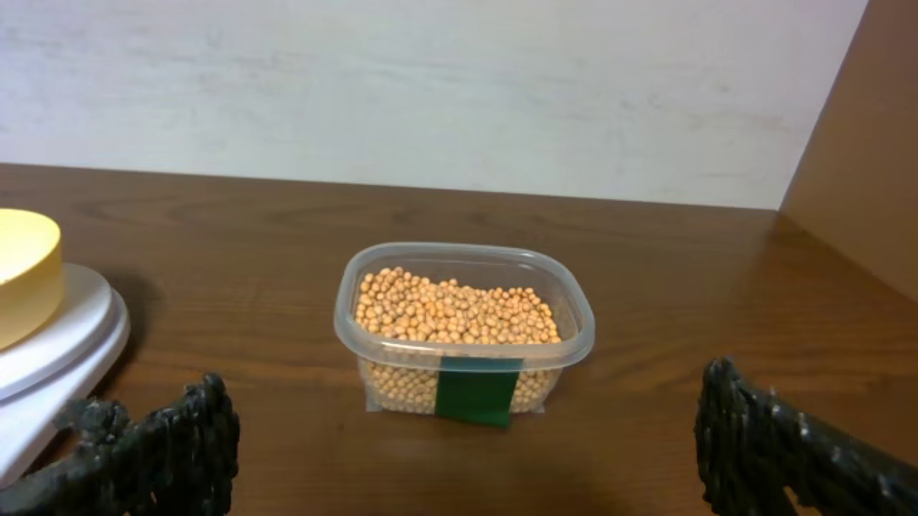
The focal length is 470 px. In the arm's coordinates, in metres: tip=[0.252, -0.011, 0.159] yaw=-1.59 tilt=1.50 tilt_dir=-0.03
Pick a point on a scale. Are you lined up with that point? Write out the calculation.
Scale: pixel (59, 344)
Spot straight below the gripper: below the image
Offset right in the image ~ -0.226 m
Offset up in the image ~ 0.149 m
Image right, in the arm's axes = (cos(yaw), sin(yaw)) = (cos(-1.59), sin(-1.59)) = (-0.019, -1.000)
Image up, in the arm's axes = (-sin(yaw), cos(yaw)) = (1.000, -0.019)
Move = offset right * image right + offset up * image up = -0.226 * (-0.019, -1.000) + 0.149 * (1.000, -0.019) = (0.153, 0.223) m
Goal = tip + move = (0.252, -0.011) + (0.153, 0.223) = (0.405, 0.212) m
Length of the move = sqrt(0.153**2 + 0.223**2) = 0.270 m
Lined up (within 0.02 m)? 0.270 >= 0.02, so no
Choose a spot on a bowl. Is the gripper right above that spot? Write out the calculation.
Bowl: pixel (22, 273)
Spot straight below the gripper: below the image
Offset right in the image ~ -0.234 m
Offset up in the image ~ 0.152 m
Image right, in the arm's axes = (cos(yaw), sin(yaw)) = (cos(-1.59), sin(-1.59)) = (-0.019, -1.000)
Image up, in the arm's axes = (-sin(yaw), cos(yaw)) = (1.000, -0.019)
Move = offset right * image right + offset up * image up = -0.234 * (-0.019, -1.000) + 0.152 * (1.000, -0.019) = (0.156, 0.231) m
Goal = tip + move = (0.252, -0.011) + (0.156, 0.231) = (0.408, 0.220) m
Length of the move = sqrt(0.156**2 + 0.231**2) = 0.279 m
Lined up (within 0.02 m)? 0.279 >= 0.02, so no
